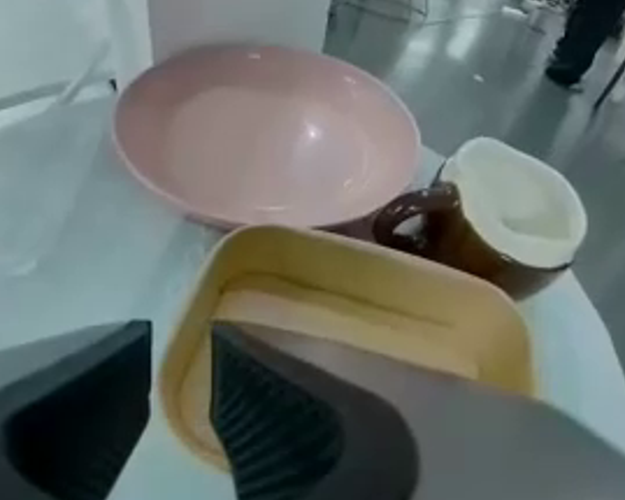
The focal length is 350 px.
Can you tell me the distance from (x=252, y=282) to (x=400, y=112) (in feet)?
0.64

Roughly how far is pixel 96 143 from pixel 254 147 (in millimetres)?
143

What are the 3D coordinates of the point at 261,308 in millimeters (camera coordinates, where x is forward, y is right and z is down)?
(202, -27, 33)

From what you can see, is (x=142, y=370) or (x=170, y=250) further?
(x=170, y=250)

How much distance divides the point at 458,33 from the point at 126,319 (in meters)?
2.49

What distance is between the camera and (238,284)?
204 mm

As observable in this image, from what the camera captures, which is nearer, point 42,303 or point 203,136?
point 42,303

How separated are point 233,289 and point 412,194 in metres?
0.12

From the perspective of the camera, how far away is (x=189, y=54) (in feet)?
1.01

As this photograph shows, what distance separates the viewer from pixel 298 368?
3.45 inches

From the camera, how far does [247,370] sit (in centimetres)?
9.4

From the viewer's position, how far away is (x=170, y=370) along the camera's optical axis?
0.16m

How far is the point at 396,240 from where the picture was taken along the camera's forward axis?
9.07 inches

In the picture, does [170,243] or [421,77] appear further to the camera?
[421,77]

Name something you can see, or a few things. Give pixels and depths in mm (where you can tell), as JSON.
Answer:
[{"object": "pink bowl", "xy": [268, 133], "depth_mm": 310}, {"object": "brown mug", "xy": [512, 208]}, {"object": "yellow rectangular container", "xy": [368, 324]}]

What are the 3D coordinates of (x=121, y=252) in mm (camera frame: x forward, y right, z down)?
(209, -121, 7)

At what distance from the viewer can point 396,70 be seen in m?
1.52

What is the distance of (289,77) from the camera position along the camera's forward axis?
34.5 centimetres
